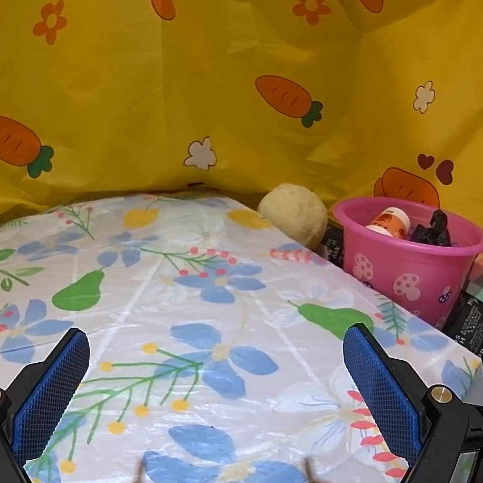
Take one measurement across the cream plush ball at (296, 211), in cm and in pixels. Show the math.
Real size: about 13.1 cm
Opposite edges: (269, 192), (324, 231)
Size in the image = sqrt((324 - 269)^2 + (231 - 192)^2) = 67 px
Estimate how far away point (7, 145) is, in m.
0.46
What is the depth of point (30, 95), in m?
0.44
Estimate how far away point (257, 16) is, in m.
0.52
